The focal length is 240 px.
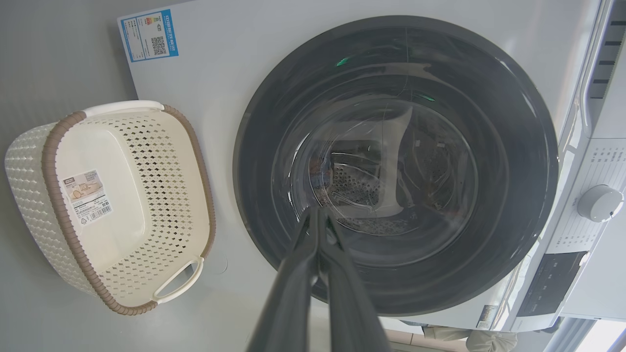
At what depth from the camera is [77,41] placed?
0.34 metres

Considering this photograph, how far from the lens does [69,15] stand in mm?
328

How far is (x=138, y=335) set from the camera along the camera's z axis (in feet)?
1.53
